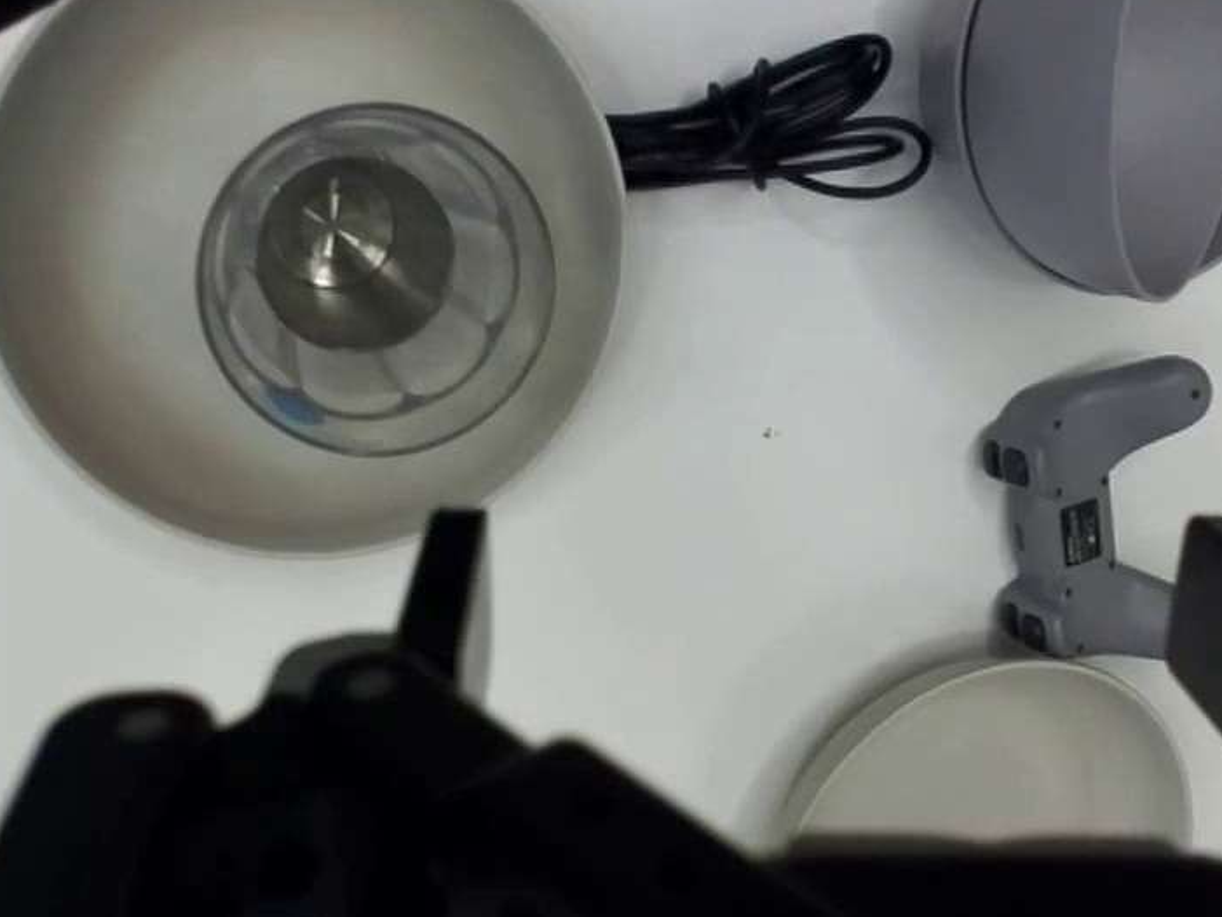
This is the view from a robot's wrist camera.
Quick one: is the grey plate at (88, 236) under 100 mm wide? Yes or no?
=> No
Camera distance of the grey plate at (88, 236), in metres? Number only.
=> 0.449
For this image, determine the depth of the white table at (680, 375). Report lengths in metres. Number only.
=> 0.542
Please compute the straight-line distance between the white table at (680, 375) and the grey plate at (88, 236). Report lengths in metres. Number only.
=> 0.238
